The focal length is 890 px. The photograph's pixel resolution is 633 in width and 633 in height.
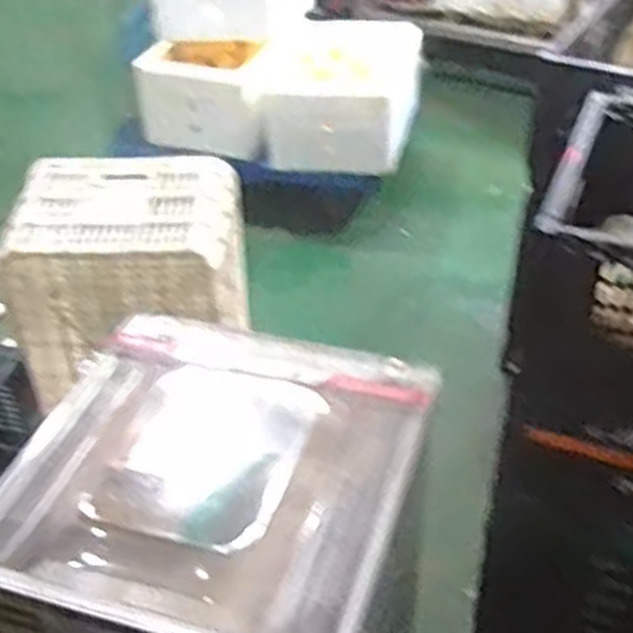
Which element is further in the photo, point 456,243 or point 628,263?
point 456,243

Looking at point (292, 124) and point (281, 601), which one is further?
point (292, 124)

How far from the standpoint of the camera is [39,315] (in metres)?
1.672

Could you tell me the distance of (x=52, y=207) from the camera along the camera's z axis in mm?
1702

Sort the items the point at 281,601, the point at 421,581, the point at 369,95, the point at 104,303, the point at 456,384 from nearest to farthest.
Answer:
the point at 281,601, the point at 421,581, the point at 104,303, the point at 456,384, the point at 369,95

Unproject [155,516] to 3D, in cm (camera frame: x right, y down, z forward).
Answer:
(-18.3, 22.7, 99.1)

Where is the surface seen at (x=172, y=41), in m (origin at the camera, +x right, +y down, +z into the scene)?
(-0.434, -0.824, 2.729)

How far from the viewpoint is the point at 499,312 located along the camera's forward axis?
2.033 m

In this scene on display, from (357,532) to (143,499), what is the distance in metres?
0.249

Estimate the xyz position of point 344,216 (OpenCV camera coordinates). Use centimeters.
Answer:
(8.1, -28.8, 260.4)

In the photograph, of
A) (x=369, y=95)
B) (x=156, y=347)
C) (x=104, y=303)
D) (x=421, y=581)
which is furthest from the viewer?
(x=369, y=95)

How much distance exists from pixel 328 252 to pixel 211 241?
0.986 m

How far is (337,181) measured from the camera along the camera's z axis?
2588mm

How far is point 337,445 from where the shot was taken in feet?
3.479

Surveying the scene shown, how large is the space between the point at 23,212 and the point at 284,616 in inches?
42.39

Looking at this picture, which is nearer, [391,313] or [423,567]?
[423,567]

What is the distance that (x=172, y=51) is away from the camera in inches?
107.89

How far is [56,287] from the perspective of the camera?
164.9cm

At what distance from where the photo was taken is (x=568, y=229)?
3.318 feet

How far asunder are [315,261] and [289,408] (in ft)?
4.801

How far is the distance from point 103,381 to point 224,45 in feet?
5.664

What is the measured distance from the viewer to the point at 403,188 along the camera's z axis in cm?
270.9

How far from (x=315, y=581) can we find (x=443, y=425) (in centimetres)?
108.0
